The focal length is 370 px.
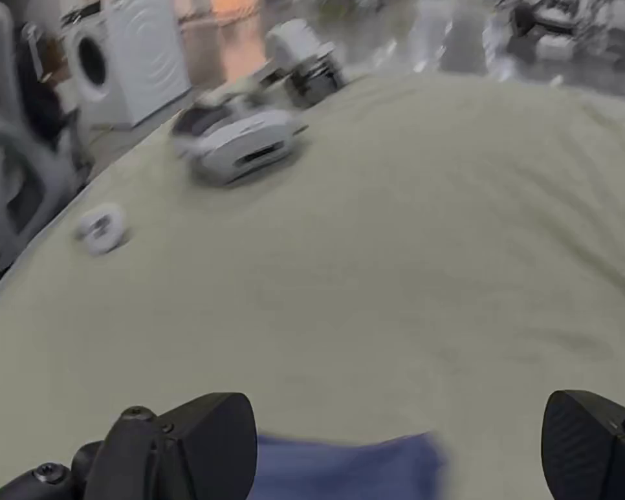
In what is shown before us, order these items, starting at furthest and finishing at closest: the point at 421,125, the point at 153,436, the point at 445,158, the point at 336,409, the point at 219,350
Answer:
1. the point at 421,125
2. the point at 445,158
3. the point at 219,350
4. the point at 336,409
5. the point at 153,436

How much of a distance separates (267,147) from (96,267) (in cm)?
32.3

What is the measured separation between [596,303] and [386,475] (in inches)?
11.23

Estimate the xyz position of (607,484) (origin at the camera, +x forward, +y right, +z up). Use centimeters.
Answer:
(5.3, 6.3, -5.7)

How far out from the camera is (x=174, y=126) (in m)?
0.633

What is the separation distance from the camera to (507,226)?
1.373 ft

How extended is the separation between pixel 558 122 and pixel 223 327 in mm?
732

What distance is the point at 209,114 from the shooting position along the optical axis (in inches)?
22.44

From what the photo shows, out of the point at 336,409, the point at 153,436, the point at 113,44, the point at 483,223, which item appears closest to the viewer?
the point at 153,436

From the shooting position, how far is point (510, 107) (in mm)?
680

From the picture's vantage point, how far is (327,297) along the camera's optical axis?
1.279 ft

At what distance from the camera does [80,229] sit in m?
0.537

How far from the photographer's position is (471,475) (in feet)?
0.768

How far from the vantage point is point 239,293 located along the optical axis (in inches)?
16.24

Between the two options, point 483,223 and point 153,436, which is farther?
point 483,223

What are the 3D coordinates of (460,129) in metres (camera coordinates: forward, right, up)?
(0.623, 0.273, 0.230)

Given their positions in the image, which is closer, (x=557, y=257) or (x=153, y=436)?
(x=153, y=436)

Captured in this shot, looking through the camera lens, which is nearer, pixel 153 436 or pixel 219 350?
pixel 153 436

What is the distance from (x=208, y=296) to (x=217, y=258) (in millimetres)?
61

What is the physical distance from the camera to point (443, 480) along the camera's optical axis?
0.237m

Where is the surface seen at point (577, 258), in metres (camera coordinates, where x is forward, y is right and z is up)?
(0.360, 0.315, -0.014)

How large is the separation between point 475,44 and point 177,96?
269.1cm

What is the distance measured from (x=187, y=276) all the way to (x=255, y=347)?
5.70 inches
